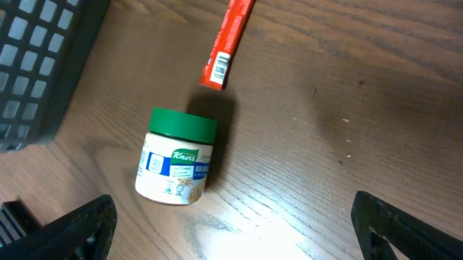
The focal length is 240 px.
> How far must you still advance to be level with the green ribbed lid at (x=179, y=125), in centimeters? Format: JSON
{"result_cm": 12}
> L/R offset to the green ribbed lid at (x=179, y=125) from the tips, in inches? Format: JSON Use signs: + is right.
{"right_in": -2}
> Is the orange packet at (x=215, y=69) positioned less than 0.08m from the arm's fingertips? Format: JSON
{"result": false}
